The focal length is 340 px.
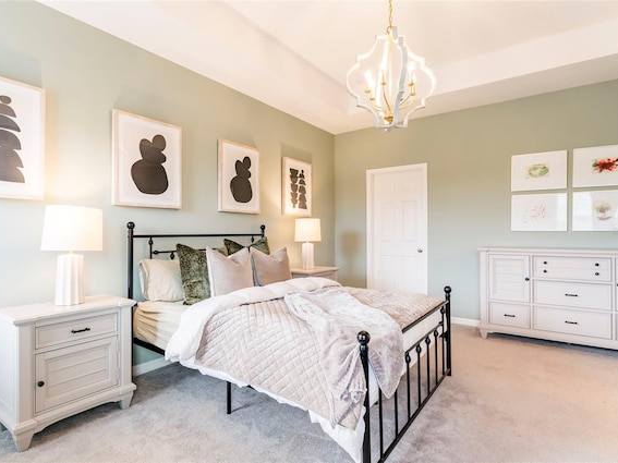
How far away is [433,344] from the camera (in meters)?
3.32

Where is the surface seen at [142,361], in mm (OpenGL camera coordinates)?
(-1413, -1099, -2854)

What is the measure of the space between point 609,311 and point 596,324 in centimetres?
17

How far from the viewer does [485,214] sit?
4.29 m

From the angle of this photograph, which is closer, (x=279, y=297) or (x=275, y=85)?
(x=279, y=297)

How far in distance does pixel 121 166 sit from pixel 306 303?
188cm

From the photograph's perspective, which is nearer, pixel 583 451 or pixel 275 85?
pixel 583 451

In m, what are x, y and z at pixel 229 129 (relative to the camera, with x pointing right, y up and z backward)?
(-0.86, 1.11, -3.67)

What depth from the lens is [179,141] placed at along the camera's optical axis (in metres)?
3.11

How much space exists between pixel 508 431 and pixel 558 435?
0.90 ft

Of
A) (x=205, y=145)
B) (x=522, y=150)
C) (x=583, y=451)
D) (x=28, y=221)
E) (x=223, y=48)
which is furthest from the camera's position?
(x=522, y=150)

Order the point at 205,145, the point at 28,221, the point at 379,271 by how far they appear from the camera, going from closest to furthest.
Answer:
1. the point at 28,221
2. the point at 205,145
3. the point at 379,271

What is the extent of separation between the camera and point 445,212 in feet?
15.0

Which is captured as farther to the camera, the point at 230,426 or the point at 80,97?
the point at 80,97

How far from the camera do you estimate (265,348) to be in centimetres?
180

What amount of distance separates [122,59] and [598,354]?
199 inches

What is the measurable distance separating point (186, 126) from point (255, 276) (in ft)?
5.21

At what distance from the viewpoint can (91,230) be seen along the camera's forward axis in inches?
83.8

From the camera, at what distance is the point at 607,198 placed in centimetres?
361

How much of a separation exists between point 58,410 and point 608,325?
4502mm

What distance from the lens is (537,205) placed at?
156 inches

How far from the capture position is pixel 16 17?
2.18 m

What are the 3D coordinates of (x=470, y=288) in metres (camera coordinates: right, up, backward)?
(2.05, -0.72, -4.37)
